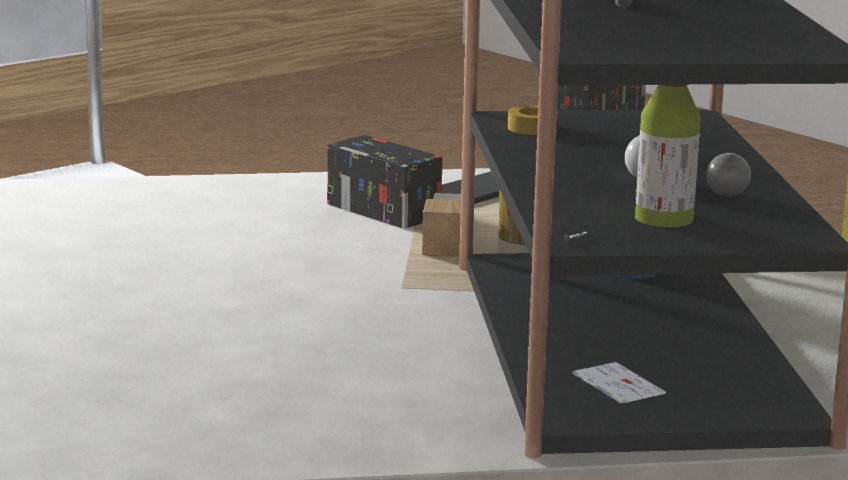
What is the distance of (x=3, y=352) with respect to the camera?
1849 millimetres

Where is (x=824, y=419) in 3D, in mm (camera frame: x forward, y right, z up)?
(1685, 375, -168)

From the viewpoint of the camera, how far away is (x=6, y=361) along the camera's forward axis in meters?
1.827

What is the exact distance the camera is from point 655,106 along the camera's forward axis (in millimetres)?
1645

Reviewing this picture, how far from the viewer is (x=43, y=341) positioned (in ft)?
6.166

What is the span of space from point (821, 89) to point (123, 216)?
3631 millimetres

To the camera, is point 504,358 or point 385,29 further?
point 385,29

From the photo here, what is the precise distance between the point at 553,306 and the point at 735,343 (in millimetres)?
207

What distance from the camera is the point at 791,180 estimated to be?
5.129 metres

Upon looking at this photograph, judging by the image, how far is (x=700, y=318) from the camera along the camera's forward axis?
192.7 centimetres

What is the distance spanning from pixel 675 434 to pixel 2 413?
0.633m

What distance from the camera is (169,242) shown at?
2188mm

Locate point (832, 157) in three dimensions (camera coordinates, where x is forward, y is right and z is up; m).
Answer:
(5.364, 1.218, 0.246)

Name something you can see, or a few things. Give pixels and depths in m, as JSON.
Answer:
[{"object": "box", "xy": [382, 179], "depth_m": 2.258}, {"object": "cube", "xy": [441, 227], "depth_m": 2.146}]

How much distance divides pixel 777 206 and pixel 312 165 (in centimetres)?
351.3

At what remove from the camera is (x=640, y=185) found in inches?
65.87

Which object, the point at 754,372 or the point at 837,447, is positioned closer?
the point at 837,447
